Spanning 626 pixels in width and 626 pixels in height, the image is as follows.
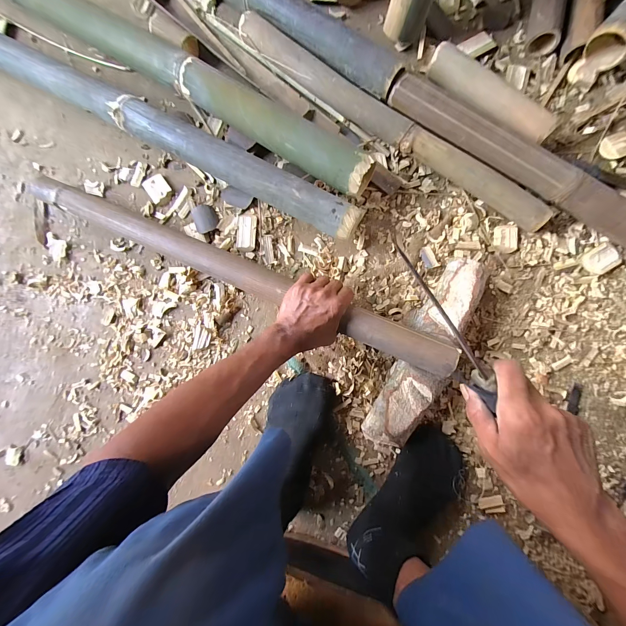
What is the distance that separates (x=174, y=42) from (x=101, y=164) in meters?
0.273

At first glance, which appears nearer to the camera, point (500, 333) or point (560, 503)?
point (560, 503)

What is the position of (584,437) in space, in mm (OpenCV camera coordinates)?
(244, 112, 251)

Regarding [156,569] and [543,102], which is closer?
[156,569]

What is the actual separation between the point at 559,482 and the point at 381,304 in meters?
0.327

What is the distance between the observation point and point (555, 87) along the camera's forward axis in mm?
507

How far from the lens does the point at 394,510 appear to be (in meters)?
0.421

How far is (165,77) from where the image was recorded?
20.22 inches

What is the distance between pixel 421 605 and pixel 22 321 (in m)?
0.789

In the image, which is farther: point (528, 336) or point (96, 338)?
point (96, 338)

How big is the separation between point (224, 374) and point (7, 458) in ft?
1.754

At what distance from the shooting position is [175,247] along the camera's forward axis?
48.1cm

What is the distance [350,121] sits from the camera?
0.523m

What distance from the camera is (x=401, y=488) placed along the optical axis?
17.18 inches

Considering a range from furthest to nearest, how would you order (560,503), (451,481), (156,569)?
(451,481)
(560,503)
(156,569)

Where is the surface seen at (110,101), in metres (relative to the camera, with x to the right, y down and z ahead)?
(-0.364, -0.382, 0.501)

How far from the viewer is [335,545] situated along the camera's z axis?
0.480 m

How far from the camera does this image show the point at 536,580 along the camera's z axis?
252mm

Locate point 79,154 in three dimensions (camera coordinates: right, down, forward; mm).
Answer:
(-483, -328, 576)

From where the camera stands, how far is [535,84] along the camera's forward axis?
1.694 feet

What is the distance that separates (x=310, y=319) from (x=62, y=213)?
1.873 feet

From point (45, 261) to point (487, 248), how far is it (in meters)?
0.849

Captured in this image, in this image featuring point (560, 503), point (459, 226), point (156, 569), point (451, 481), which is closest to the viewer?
point (156, 569)
